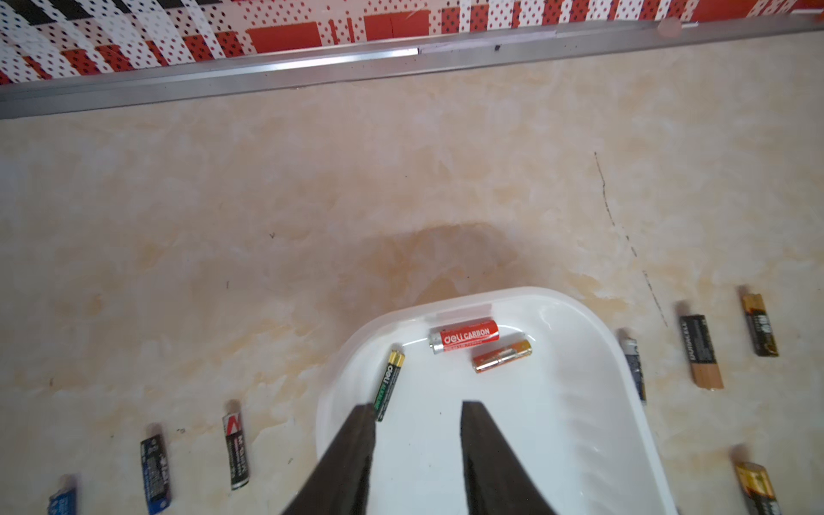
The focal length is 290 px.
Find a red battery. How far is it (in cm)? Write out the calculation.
Pixel: (482, 333)
Opposite edges: (429, 344), (498, 329)
Apparent span = sqrt((498 - 429)^2 + (344 - 329)^2) = 71 px
True span: about 5.0 cm
Distance = focal length * true span / apparent span = 290 * 5.0 / 71 = 20.4 cm
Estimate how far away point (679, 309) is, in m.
0.23
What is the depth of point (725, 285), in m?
0.24
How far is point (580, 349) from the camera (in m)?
0.17
